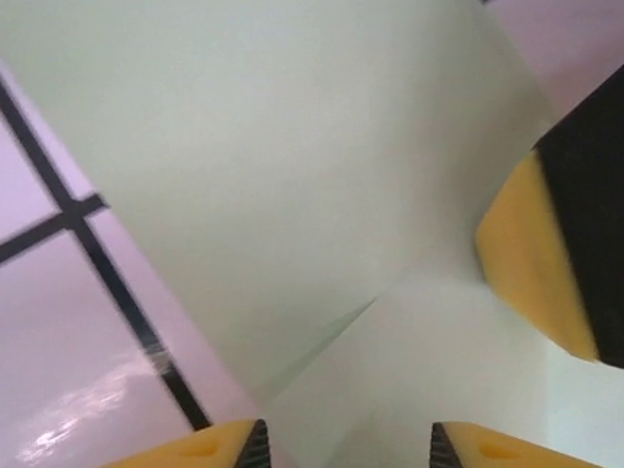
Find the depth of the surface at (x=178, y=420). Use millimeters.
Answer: about 117 mm
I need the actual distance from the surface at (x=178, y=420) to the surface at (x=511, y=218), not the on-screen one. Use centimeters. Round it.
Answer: about 8 cm
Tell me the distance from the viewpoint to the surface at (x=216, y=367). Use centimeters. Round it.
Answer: about 12 cm
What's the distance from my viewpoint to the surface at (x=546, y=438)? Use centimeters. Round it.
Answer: about 13 cm
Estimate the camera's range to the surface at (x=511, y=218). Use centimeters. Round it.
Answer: about 10 cm
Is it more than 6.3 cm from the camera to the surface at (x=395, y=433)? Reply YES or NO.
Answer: YES
